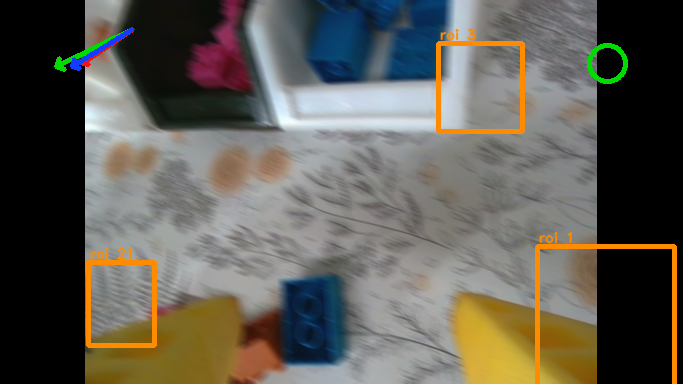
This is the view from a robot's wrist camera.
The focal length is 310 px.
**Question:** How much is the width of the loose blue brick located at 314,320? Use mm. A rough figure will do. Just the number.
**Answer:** 37

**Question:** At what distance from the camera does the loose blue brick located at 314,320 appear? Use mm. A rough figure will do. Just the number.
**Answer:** 183

